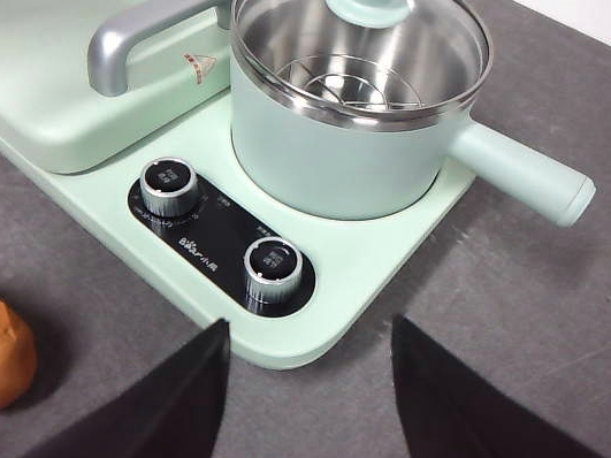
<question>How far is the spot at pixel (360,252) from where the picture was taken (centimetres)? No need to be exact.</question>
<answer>The camera is 32 cm from the spot at pixel (360,252).</answer>
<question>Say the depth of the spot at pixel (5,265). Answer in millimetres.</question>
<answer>Roughly 349 mm from the viewpoint.</answer>
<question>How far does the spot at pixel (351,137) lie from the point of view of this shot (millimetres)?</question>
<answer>About 275 mm.</answer>
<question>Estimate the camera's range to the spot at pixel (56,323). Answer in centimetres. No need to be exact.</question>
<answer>Maybe 33 cm.</answer>
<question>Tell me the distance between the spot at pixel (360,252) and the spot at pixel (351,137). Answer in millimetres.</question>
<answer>Around 80 mm, point to point.</answer>
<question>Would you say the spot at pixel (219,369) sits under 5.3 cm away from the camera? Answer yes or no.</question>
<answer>no</answer>
